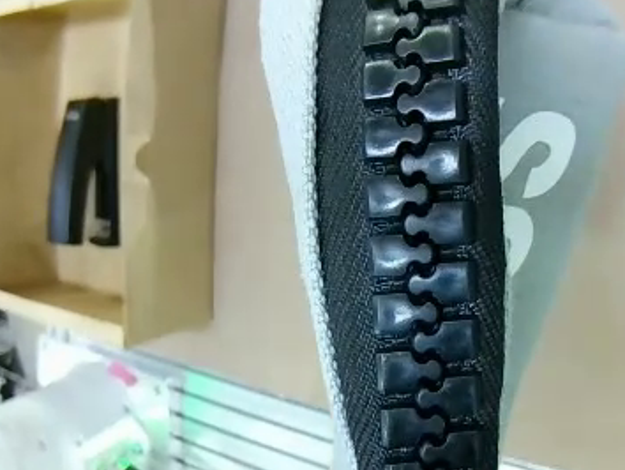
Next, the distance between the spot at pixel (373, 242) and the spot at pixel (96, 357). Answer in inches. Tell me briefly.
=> I get 28.5 inches.
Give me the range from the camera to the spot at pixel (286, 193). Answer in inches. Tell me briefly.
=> Around 16.5 inches.
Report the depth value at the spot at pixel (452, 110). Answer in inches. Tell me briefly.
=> 2.7 inches.
